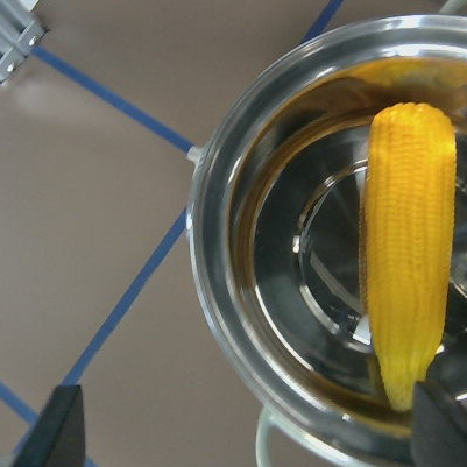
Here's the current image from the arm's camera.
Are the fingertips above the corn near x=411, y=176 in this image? no
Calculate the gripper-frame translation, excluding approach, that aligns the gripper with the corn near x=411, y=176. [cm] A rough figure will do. 11 centimetres to the right, 6 centimetres up
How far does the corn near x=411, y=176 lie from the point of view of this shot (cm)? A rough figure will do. 31 centimetres
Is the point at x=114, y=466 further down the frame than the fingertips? yes
